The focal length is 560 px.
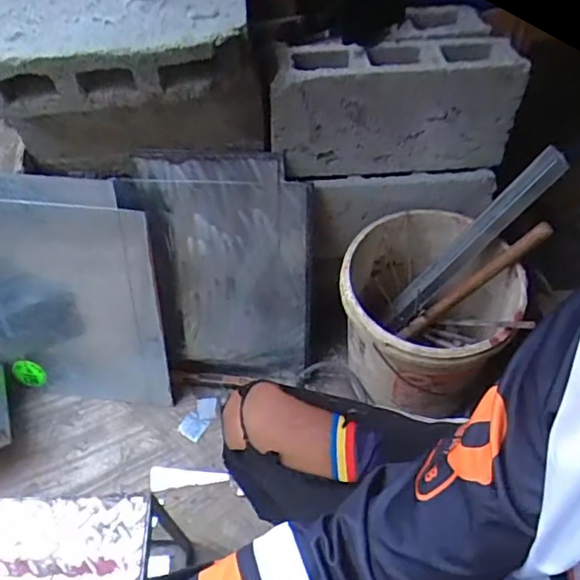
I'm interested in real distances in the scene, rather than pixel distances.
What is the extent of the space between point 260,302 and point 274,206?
0.755 feet

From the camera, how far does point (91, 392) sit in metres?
1.23

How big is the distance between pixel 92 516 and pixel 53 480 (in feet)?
1.33

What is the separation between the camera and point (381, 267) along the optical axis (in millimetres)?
1142

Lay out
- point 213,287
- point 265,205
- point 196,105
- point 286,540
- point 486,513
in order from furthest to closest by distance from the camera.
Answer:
point 213,287, point 265,205, point 196,105, point 286,540, point 486,513

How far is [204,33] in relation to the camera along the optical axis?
2.519 ft

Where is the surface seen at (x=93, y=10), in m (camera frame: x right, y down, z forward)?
(-0.274, -0.388, 0.786)

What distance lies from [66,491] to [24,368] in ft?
0.90

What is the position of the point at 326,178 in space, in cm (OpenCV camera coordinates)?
(6.7, -20.5, 103.7)

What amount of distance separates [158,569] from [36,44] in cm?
88.9

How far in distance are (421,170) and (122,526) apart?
29.75 inches

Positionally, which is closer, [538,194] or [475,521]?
[475,521]

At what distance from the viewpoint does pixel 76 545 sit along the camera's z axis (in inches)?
29.62

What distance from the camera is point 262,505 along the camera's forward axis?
614mm

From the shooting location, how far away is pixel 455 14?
39.60 inches

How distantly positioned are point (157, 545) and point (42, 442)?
35.1 centimetres

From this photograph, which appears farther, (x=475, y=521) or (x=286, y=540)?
(x=286, y=540)

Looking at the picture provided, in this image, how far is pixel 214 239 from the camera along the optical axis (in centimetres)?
107.4

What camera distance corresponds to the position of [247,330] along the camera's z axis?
122.3 cm

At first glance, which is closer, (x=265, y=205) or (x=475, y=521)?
(x=475, y=521)

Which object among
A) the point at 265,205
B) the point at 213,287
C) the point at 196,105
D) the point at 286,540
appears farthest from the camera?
the point at 213,287

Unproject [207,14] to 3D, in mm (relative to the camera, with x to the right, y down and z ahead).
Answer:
(-116, -386, 792)

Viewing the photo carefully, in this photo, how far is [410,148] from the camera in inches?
39.24
